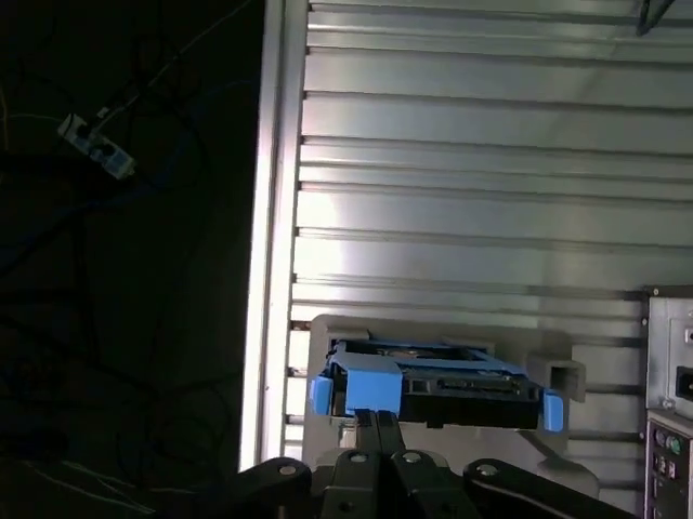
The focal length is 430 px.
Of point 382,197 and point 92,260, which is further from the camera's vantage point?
point 92,260

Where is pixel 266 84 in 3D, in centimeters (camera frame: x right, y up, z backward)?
(-6.9, 15.7, -37.1)

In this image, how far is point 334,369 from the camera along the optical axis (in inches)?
8.64

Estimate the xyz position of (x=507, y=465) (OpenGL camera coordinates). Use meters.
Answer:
(0.041, -0.051, -0.107)

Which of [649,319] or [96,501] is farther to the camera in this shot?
[96,501]

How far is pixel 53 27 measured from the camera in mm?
1222

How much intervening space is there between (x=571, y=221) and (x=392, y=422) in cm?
29.7

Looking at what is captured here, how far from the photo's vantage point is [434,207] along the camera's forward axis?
0.37 metres

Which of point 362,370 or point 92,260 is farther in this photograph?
point 92,260

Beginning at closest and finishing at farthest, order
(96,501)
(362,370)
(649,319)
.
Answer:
(362,370)
(649,319)
(96,501)

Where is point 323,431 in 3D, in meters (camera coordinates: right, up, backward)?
(-0.019, -0.137, -0.351)

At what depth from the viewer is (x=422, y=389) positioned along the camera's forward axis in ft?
0.68

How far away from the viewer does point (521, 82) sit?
37.1 cm

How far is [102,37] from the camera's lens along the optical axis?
122.4cm

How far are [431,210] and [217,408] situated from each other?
102.8 cm

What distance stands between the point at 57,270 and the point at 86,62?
0.60 metres

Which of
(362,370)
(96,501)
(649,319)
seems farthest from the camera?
(96,501)

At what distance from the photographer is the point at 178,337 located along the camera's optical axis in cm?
119.3

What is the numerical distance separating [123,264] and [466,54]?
1119 millimetres

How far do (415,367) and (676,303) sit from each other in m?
0.25

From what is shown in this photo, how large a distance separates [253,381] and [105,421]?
1073mm

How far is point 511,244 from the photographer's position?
1.202 ft

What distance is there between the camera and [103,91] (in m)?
1.22
